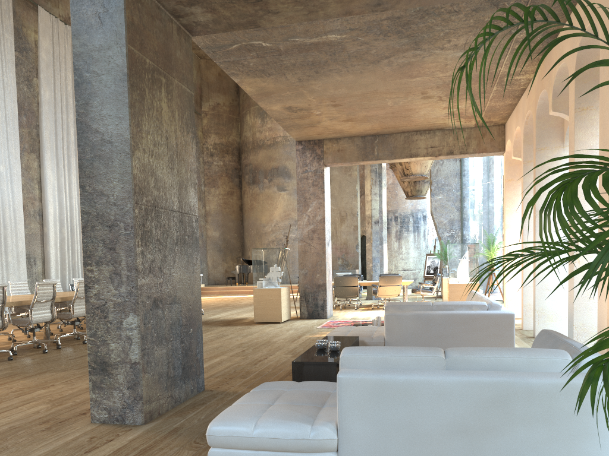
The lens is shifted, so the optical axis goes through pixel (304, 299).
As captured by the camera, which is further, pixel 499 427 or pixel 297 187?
pixel 297 187

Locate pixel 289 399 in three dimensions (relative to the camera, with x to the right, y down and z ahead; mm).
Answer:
(-88, 590, 3036)

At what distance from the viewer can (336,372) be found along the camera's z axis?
13.9ft

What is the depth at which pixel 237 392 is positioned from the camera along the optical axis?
190 inches

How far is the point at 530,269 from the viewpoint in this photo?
8628mm

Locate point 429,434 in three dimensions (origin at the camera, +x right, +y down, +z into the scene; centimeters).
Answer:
(59, 64, 246)

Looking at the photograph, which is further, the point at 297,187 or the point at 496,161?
the point at 496,161

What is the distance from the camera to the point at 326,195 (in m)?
11.4

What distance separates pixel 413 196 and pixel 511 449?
59.6 feet

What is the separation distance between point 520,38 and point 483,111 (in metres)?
3.09

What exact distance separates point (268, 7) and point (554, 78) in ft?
13.4

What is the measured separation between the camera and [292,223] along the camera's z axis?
2519 cm

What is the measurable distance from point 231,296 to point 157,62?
1755cm

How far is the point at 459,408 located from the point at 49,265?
49.4ft

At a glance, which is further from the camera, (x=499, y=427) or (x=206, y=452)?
(x=206, y=452)

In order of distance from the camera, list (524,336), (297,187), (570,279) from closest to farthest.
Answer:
(570,279) < (524,336) < (297,187)

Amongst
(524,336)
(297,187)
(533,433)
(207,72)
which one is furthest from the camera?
(207,72)

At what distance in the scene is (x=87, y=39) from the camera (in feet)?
12.4

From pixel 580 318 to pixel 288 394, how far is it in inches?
162

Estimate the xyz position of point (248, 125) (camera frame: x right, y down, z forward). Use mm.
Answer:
(-2783, -8579, 25879)

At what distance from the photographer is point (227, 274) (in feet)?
88.3

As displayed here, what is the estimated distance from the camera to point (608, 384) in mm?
1270

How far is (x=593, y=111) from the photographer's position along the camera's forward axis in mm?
5620
